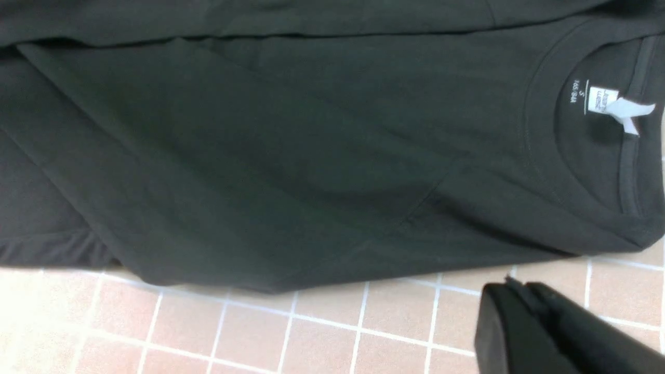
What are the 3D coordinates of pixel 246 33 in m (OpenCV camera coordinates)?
(-0.072, -0.124, 0.360)

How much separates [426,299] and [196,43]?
0.847 feet

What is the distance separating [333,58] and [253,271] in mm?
166

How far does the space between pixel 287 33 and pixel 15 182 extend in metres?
0.243

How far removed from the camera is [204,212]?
0.339 meters

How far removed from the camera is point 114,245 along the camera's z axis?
1.122ft

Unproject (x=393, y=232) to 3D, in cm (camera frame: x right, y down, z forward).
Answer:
(3.5, 2.5, 31.8)

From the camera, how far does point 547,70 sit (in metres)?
0.328

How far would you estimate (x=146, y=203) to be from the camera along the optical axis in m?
0.348

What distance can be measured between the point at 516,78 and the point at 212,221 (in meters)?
0.236

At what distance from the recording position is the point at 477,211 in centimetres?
31.2

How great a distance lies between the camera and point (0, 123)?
38.2 cm

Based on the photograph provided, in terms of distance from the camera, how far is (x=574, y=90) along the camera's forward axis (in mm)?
323

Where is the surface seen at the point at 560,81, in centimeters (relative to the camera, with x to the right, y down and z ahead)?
(15.0, -7.8, 32.5)

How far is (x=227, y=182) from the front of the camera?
1.116 feet

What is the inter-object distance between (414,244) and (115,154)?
0.236m

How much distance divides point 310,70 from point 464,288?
0.190 m

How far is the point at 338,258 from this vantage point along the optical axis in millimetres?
320
